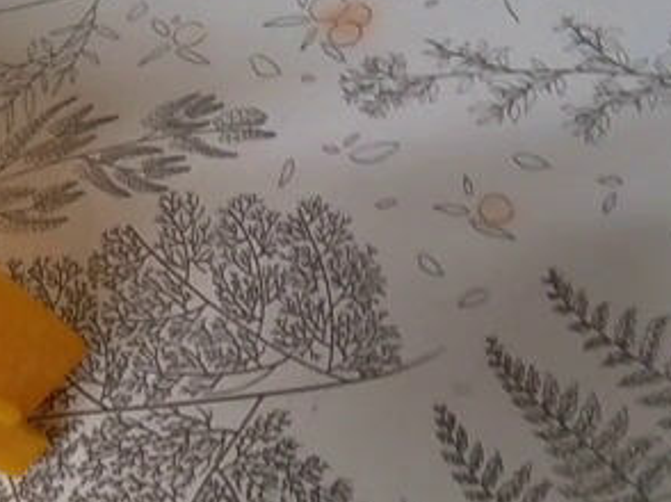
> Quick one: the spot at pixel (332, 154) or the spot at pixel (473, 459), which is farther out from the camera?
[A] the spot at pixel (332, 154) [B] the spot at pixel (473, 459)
[A]
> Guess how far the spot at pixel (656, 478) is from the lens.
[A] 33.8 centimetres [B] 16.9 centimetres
[B]
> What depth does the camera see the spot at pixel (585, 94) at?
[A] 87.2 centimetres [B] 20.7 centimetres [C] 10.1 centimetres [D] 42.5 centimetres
[B]
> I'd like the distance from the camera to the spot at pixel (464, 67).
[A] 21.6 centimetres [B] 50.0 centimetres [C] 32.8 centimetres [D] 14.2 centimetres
[A]
